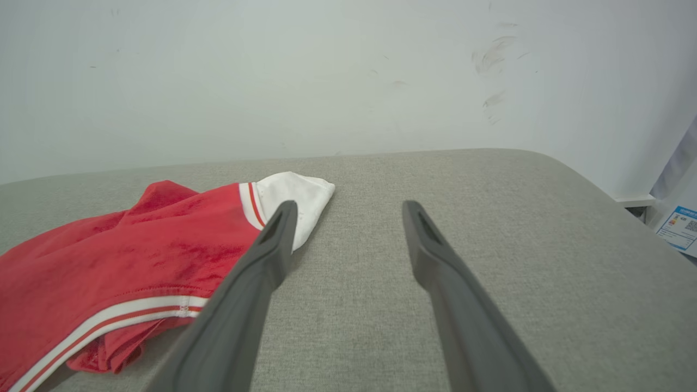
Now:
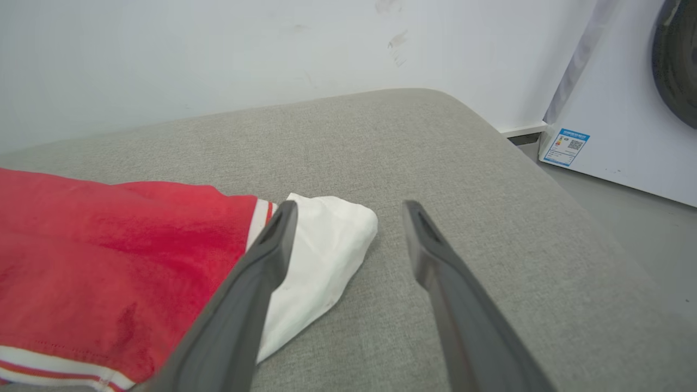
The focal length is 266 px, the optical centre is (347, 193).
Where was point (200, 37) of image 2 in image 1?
[309, 87]
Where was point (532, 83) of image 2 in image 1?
[640, 153]
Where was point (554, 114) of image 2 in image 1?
[664, 188]
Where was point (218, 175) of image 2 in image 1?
[328, 218]
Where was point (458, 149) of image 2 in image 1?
[587, 224]
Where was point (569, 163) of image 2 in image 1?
[686, 247]
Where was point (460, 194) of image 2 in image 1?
[601, 279]
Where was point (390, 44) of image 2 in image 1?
[485, 104]
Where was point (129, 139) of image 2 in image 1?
[242, 171]
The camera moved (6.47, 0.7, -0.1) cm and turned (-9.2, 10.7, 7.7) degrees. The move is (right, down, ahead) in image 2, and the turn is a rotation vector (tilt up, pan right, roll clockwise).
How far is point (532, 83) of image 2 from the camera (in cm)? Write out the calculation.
Match in image 1: (640, 153)
Lens distortion: too large to triangulate
Depth ≈ 71.8 cm
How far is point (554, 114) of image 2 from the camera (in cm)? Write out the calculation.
Match in image 1: (664, 188)
Lens distortion: too large to triangulate
Depth ≈ 74.1 cm
